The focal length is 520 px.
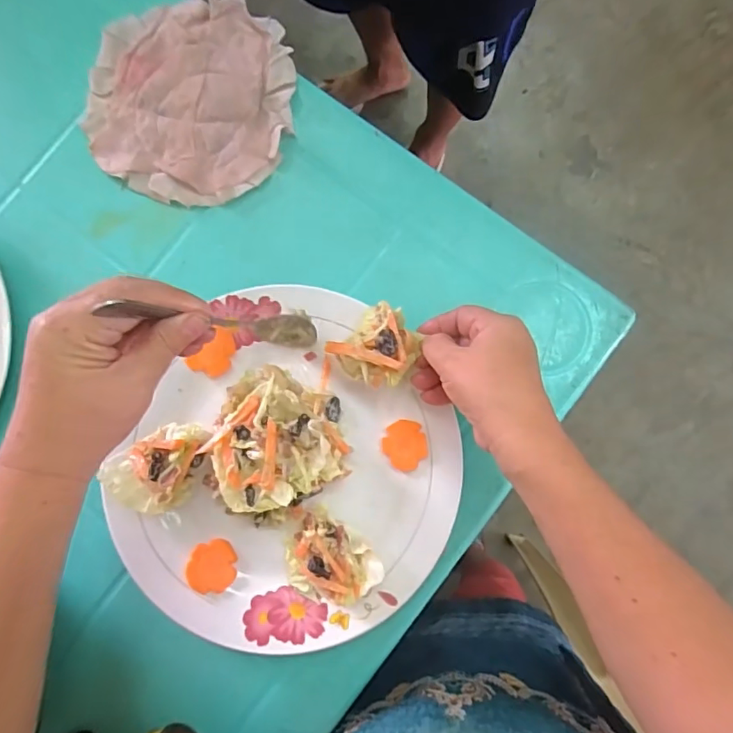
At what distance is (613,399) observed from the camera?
1.087 m

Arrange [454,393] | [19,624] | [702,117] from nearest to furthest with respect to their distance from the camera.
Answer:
[19,624] → [454,393] → [702,117]

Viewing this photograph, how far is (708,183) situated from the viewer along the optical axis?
1.097m

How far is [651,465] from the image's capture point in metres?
1.081

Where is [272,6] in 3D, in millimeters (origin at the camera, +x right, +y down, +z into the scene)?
(-199, -765, 1108)

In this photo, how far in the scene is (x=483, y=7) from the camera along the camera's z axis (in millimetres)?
588

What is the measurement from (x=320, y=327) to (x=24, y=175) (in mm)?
285

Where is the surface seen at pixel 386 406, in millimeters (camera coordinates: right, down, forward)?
(15, 30, 394)

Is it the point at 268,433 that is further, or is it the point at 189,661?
the point at 189,661

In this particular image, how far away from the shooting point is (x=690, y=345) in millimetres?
1107

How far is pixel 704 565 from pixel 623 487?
0.691ft

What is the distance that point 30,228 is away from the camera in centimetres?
42.9

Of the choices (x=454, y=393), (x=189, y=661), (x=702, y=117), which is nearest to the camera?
(x=454, y=393)

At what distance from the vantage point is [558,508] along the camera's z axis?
27.7 cm

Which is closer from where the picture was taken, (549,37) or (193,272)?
(193,272)

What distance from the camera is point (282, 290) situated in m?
0.398

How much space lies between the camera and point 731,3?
45.14 inches

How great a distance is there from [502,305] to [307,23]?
3.419 ft

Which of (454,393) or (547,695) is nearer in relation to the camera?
(454,393)

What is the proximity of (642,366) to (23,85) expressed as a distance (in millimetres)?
1117

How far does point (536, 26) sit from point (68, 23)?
1.070 meters

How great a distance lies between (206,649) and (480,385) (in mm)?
285

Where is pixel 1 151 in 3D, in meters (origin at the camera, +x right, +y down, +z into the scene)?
(-0.307, -0.181, 0.439)
